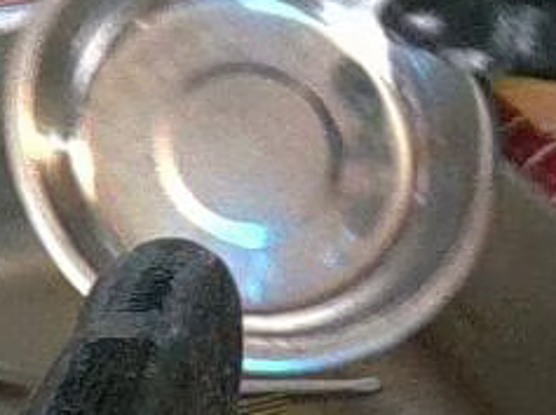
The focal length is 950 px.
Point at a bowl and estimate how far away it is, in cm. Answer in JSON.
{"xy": [209, 90], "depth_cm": 31.4}
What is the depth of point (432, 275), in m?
0.287
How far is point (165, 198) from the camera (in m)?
0.307
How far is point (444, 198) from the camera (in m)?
0.303
